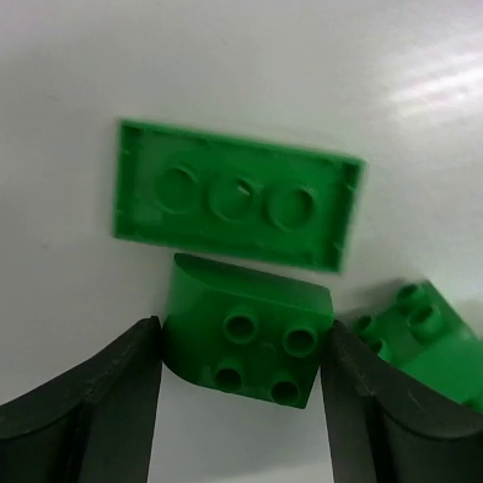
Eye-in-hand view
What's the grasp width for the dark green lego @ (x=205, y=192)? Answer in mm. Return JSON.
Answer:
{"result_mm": 30}
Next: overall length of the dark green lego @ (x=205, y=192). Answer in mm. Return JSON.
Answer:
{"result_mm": 62}
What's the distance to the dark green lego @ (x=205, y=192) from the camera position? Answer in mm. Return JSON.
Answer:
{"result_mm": 125}
